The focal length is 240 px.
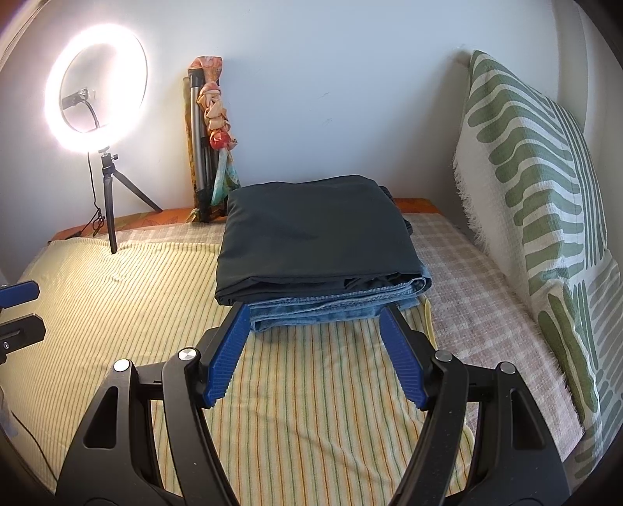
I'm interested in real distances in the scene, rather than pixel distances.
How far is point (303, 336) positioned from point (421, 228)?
1.092 ft

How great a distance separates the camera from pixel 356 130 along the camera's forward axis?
0.462m

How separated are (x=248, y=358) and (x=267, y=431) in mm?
87

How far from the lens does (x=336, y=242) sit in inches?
10.76

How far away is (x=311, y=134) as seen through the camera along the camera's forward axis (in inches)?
18.05

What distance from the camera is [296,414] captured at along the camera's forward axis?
0.187 m

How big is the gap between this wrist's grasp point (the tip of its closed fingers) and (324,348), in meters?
0.139

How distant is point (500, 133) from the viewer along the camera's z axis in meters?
0.338

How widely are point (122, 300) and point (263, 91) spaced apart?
44.2cm

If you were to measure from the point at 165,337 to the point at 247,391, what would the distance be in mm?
130

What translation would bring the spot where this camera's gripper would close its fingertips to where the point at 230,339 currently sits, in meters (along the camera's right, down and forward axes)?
(-0.035, 0.002, -0.038)

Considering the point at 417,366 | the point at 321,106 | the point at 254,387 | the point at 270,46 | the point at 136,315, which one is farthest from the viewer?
the point at 321,106

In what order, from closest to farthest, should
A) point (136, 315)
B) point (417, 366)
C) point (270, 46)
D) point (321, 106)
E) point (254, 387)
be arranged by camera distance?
point (417, 366) → point (254, 387) → point (136, 315) → point (270, 46) → point (321, 106)

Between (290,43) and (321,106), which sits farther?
(321,106)

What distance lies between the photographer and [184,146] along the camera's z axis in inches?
16.64

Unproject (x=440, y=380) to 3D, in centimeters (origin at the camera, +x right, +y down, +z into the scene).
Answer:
(4.1, 4.2, 6.0)

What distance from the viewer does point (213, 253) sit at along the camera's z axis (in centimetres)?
37.6

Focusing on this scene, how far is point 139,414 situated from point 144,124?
537 mm

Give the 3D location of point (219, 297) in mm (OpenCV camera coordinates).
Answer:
(-96, 52, 236)

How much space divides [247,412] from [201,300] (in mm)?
167

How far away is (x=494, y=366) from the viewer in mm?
216

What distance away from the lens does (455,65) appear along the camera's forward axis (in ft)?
1.197

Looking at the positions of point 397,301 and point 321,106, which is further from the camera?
point 321,106

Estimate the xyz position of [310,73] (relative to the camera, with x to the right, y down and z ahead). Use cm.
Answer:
(-0.2, -33.4, 37.5)

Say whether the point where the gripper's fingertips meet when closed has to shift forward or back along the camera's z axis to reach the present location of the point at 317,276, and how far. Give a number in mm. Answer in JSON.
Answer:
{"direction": "forward", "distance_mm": 108}

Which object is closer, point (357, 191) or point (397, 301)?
point (397, 301)

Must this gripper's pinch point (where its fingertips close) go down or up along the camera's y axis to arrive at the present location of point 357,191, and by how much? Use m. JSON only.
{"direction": "up", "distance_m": 0.122}
